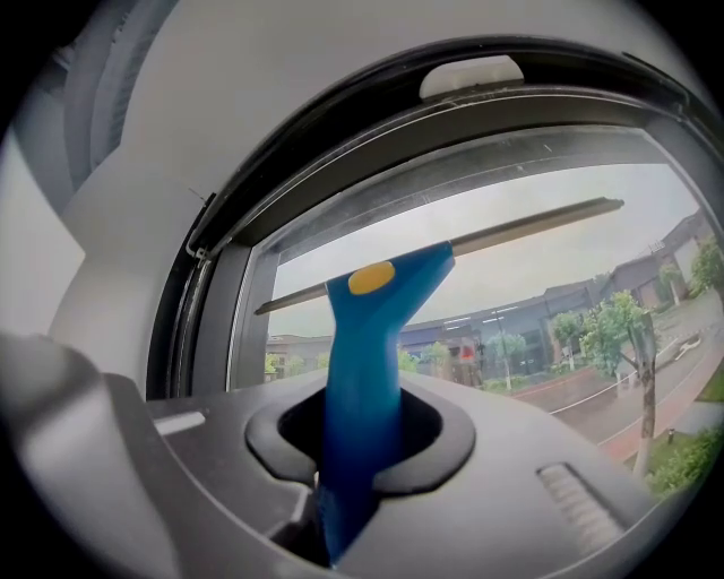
- What distance is point x=372, y=303 from the camera at? Answer in a sentence.
- The camera is 8.5 cm from point x=372, y=303.
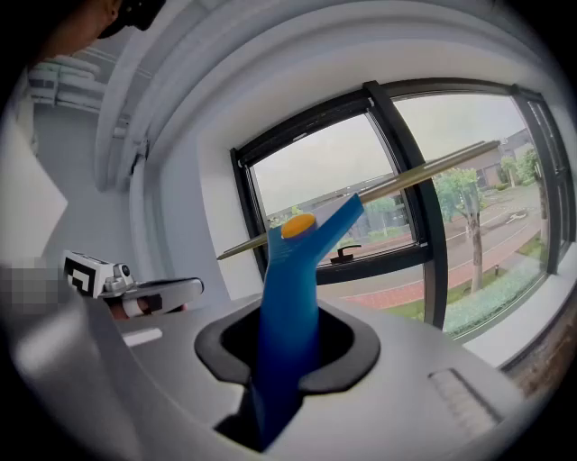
- What distance is point x=324, y=225 from the camera at? Answer in a sentence.
- The camera is 9.1 cm from point x=324, y=225.
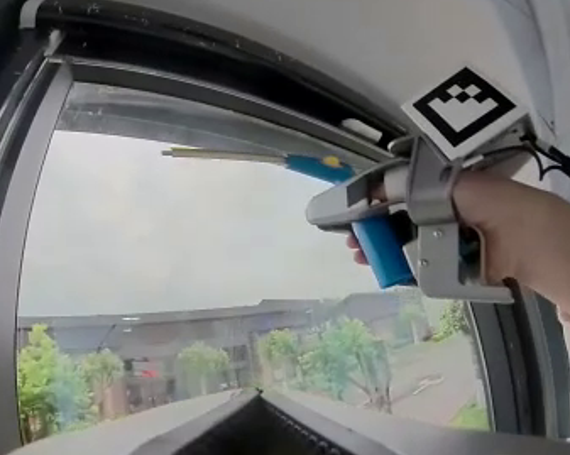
- What distance is point x=422, y=53 from the camera at? Answer in a sentence.
- The camera is 41.3 cm from point x=422, y=53.
